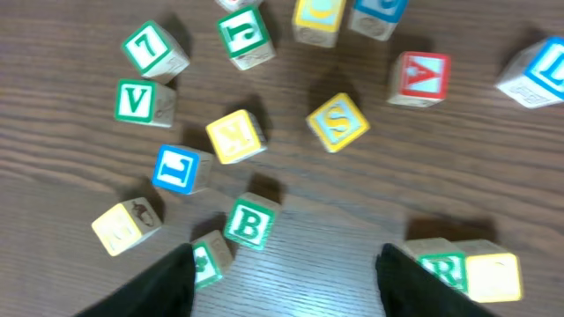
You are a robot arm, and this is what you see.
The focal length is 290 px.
Question: In standard pixel coordinates, does the green-lettered cube at (145, 99) have a smaller x-coordinate than the yellow cube at (337, 122)?
Answer: yes

Question: Tap the green-lettered cube at (145, 99) on its right side, camera view. Does the green-lettered cube at (145, 99) end up farther or closer, relative to the yellow cube at (337, 122)?
Answer: farther

